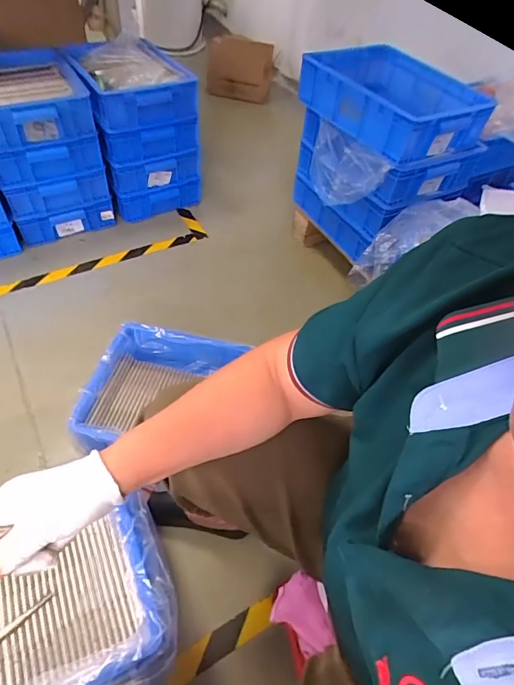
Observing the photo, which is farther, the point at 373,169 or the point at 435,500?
the point at 373,169

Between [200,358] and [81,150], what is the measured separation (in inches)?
27.02

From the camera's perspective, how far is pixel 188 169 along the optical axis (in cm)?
142.0

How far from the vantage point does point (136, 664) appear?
0.536 meters

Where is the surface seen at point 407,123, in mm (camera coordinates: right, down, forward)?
(316, -461, 875)

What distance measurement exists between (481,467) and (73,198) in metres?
1.341

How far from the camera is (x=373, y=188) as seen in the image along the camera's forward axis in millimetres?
1016

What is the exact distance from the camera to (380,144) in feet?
3.069

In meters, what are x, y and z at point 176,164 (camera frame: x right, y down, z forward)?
(-0.266, -0.585, 1.368)

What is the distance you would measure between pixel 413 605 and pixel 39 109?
1.269m

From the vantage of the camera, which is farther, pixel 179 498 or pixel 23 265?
pixel 23 265

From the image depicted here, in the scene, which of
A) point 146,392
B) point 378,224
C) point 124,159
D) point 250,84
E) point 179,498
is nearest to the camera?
point 179,498

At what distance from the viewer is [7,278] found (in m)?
1.250

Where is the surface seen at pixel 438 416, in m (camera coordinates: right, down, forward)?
(0.097, 0.040, 0.222)

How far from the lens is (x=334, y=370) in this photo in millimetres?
364

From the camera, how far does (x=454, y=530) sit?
0.230 meters

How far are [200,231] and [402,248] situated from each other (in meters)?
0.736

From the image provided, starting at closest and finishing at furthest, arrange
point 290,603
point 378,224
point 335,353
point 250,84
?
point 335,353 < point 290,603 < point 378,224 < point 250,84

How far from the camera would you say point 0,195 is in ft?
3.719

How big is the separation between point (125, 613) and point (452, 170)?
1160mm

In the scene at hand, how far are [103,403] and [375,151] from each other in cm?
83.3

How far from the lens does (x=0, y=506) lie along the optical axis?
33.8cm

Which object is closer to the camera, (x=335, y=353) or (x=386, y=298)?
(x=386, y=298)
